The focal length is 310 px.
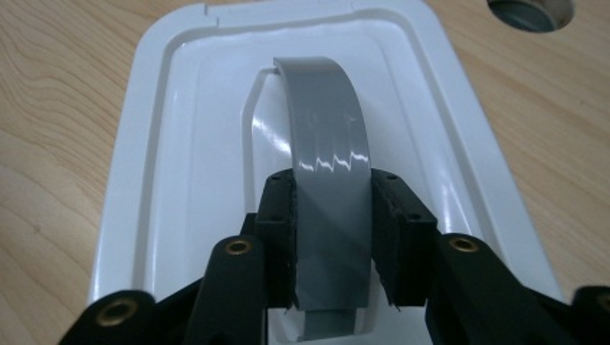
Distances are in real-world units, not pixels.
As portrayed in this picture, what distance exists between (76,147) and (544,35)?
0.267 meters

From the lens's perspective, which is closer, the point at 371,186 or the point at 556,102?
the point at 371,186

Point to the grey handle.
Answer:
(327,135)

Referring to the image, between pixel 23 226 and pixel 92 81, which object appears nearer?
pixel 23 226

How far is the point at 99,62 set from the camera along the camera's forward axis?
0.185m

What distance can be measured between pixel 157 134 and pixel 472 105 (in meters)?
0.155

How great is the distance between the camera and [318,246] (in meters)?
0.085

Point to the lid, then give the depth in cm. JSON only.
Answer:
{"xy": [179, 144], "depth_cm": 15.2}

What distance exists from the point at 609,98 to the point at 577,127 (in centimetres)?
2.7

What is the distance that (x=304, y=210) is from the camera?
84 millimetres

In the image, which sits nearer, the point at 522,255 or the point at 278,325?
the point at 278,325

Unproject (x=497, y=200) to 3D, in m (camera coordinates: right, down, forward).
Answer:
(0.082, 0.012, 0.133)

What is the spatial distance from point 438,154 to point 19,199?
0.666ft

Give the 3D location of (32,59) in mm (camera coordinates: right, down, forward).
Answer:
(-165, -68, 188)

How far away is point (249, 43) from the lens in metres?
0.177

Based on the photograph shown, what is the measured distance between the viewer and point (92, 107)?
0.565 feet

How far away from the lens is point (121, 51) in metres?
0.188

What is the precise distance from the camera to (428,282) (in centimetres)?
7.4

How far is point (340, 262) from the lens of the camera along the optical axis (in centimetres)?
8.6
